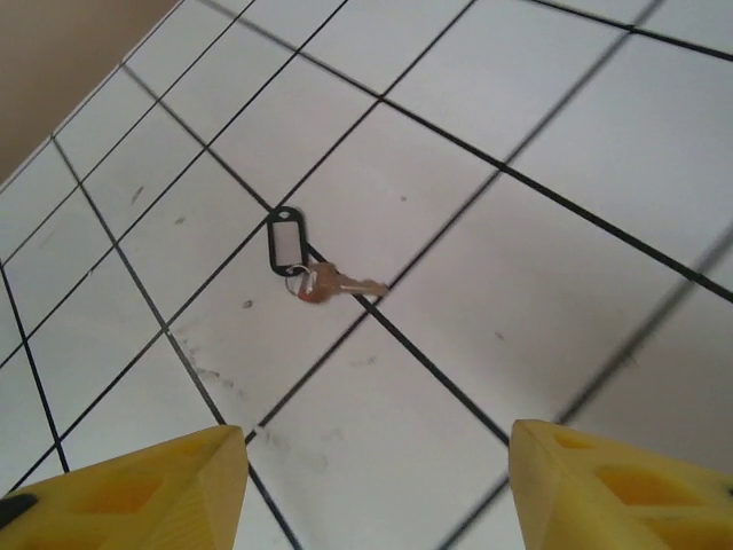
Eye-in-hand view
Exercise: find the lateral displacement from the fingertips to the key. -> For the key: 2.5 centimeters to the left.
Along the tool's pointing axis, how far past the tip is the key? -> Looks like 15.5 centimeters.
